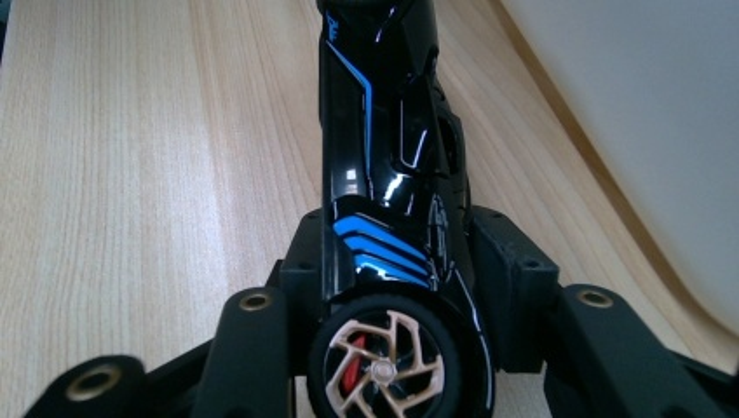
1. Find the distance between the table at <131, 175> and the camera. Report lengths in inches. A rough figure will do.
around 6 inches
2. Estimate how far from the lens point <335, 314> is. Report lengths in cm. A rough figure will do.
around 7 centimetres
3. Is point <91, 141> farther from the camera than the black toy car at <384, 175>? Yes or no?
yes
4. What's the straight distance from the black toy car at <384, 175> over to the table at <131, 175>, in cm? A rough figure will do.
around 11 centimetres
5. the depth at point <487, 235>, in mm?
around 84 millimetres
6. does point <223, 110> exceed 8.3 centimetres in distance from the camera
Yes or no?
yes
